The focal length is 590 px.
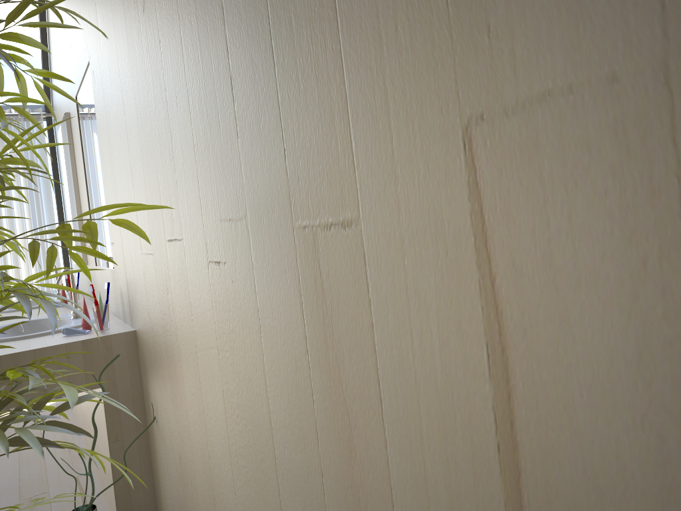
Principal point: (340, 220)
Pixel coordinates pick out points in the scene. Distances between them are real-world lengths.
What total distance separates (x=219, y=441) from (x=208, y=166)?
1.98 ft

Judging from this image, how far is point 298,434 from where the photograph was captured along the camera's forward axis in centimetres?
89

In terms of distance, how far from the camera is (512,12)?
0.44m

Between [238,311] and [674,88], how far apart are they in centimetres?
86

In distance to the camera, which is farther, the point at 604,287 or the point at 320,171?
the point at 320,171

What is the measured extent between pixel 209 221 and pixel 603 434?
0.90 meters

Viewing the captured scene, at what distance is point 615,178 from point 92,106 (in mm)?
2485

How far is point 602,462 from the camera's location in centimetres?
41

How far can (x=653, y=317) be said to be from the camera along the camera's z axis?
367 millimetres

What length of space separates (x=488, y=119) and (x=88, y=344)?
1912mm

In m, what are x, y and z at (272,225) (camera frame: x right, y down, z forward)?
(-0.10, 0.01, 0.89)

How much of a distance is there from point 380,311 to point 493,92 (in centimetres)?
28

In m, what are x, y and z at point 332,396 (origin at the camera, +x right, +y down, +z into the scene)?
(-0.01, 0.23, 0.77)

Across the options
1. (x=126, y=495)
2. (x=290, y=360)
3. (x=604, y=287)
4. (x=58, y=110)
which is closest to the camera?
(x=604, y=287)

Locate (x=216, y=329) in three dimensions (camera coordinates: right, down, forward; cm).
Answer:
(-26, 23, 121)

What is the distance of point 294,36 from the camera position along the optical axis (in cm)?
76

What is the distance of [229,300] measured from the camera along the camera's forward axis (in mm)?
1113

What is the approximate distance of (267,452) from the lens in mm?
1018

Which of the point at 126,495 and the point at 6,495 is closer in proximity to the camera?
the point at 126,495

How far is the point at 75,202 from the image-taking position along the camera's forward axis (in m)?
3.32

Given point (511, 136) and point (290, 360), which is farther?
point (290, 360)

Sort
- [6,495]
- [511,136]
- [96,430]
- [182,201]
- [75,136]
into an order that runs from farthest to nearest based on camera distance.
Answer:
[75,136] > [6,495] > [96,430] > [182,201] > [511,136]

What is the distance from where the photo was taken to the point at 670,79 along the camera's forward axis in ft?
1.12
